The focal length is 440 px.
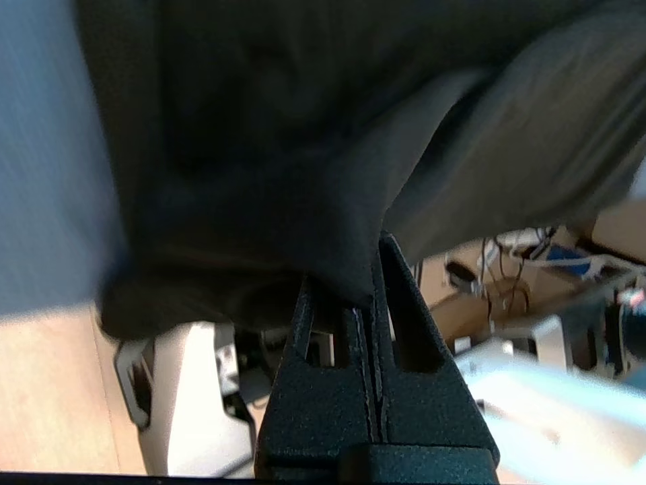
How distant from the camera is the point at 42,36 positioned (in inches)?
5.48

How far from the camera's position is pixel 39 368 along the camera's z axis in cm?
76.9

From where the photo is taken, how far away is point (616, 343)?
55.4 centimetres

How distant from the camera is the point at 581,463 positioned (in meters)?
0.309

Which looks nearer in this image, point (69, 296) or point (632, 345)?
point (69, 296)

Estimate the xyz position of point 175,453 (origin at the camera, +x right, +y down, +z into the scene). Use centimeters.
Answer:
(-22.8, 32.6, 66.5)

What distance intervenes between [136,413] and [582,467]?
0.580 metres

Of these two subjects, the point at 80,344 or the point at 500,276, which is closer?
the point at 80,344

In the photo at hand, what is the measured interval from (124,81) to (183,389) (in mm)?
577

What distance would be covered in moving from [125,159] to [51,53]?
4.2cm

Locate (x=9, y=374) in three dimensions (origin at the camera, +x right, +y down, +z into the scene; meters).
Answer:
(-0.550, 0.232, 0.744)

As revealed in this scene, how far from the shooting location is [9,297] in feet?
0.650

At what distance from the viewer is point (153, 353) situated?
61.9 centimetres

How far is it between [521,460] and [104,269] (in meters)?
0.314

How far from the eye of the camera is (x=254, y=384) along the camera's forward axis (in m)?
0.780

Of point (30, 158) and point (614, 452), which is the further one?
point (614, 452)

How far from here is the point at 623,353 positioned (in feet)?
1.816
